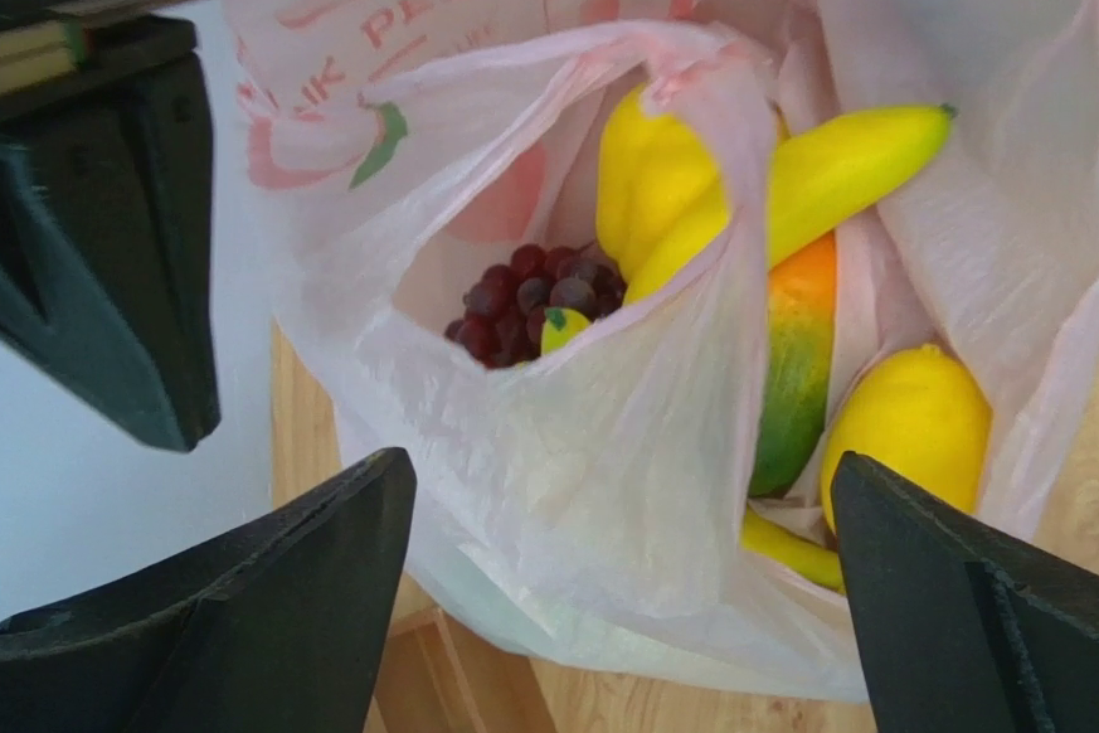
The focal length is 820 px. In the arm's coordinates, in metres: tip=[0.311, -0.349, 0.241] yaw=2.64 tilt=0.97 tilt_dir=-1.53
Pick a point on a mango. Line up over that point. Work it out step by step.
Mango: at (793, 373)
Spot straight below the gripper: (918, 392)
Error right in the picture ≈ -0.048 m
Error up in the picture ≈ 0.004 m
Picture right, in the arm's axes = (cos(yaw), sin(yaw)) = (cos(2.64), sin(2.64)) = (-0.877, 0.481)
Picture up, in the arm's axes = (-sin(yaw), cos(yaw)) = (-0.481, -0.877)
Move = error right * picture right + error up * picture up = -0.048 * (-0.877, 0.481) + 0.004 * (-0.481, -0.877) = (0.040, -0.027) m
New position = tip + move = (0.311, -0.349) + (0.040, -0.027) = (0.351, -0.376) m
Length of the move = sqrt(0.040^2 + (-0.027)^2) = 0.048 m
Lined up already (within 0.02 m)? 0.048 >= 0.02, so no
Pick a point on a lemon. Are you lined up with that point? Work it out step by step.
Lemon: at (917, 431)
Spot straight below the gripper: (918, 392)
Error right in the picture ≈ 0.001 m
Error up in the picture ≈ -0.013 m
Picture right, in the arm's axes = (cos(yaw), sin(yaw)) = (cos(2.64), sin(2.64)) = (-0.877, 0.481)
Picture up, in the arm's axes = (-sin(yaw), cos(yaw)) = (-0.481, -0.877)
Move = error right * picture right + error up * picture up = 0.001 * (-0.877, 0.481) + (-0.013) * (-0.481, -0.877) = (0.005, 0.012) m
New position = tip + move = (0.311, -0.349) + (0.005, 0.012) = (0.316, -0.337) m
Length of the move = sqrt(0.005^2 + 0.012^2) = 0.013 m
Lined up (within 0.02 m)? 0.013 < 0.02, so yes
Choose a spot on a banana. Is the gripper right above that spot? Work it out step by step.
Banana: at (831, 165)
Spot straight below the gripper: (918, 392)
Error right in the picture ≈ -0.030 m
Error up in the picture ≈ 0.079 m
Picture right, in the arm's axes = (cos(yaw), sin(yaw)) = (cos(2.64), sin(2.64)) = (-0.877, 0.481)
Picture up, in the arm's axes = (-sin(yaw), cos(yaw)) = (-0.481, -0.877)
Move = error right * picture right + error up * picture up = -0.030 * (-0.877, 0.481) + 0.079 * (-0.481, -0.877) = (-0.012, -0.084) m
New position = tip + move = (0.311, -0.349) + (-0.012, -0.084) = (0.299, -0.433) m
Length of the move = sqrt((-0.012)^2 + (-0.084)^2) = 0.085 m
Lined up (within 0.02 m)? 0.085 >= 0.02, so no
